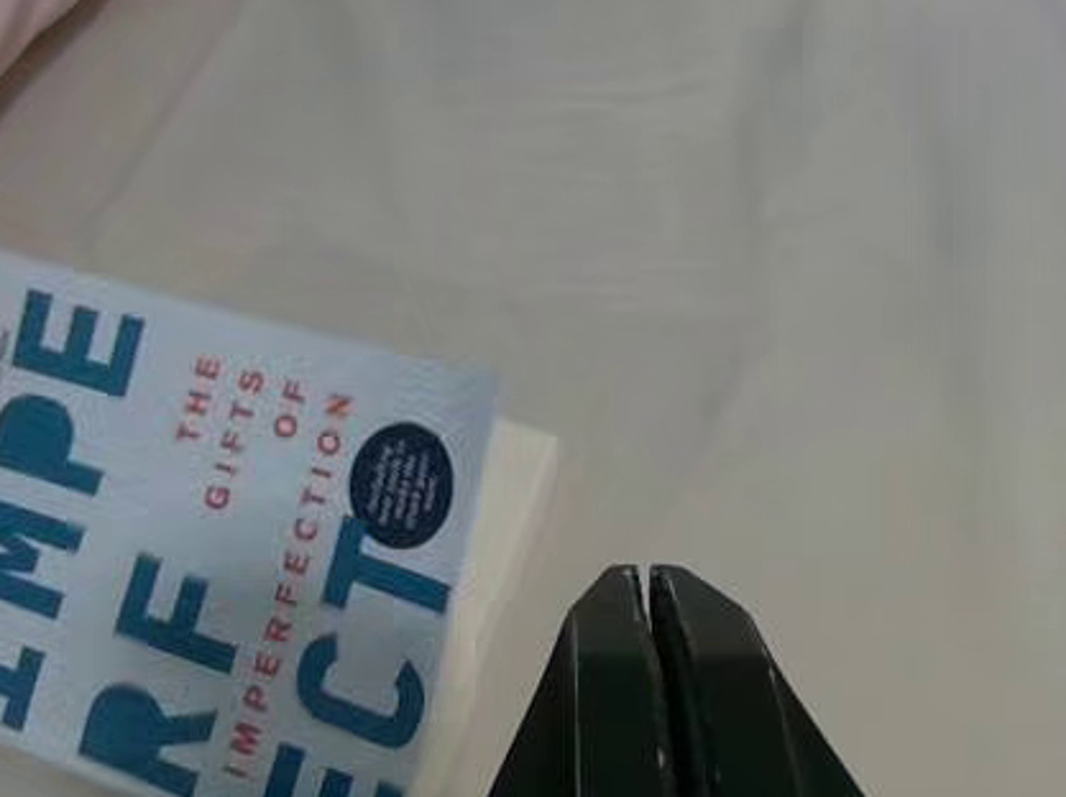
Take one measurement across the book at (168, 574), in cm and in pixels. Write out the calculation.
Physical size ≈ 14.5 cm
Edge pixels: (115, 788), (233, 314)
Size in pixels = √((233 − 115)² + (788 − 314)²) = 488 px
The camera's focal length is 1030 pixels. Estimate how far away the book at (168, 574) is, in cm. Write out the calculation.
Depth = focal length × physical size / size in pixels = 1030 × 14.5 / 488 = 30.6 cm
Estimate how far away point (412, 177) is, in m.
0.41
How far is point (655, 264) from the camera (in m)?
0.38
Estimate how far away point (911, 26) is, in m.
0.45
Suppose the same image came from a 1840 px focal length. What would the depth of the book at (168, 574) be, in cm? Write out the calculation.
Depth = focal length × physical size / size in pixels = 1840 × 14.5 / 488 = 54.7 cm
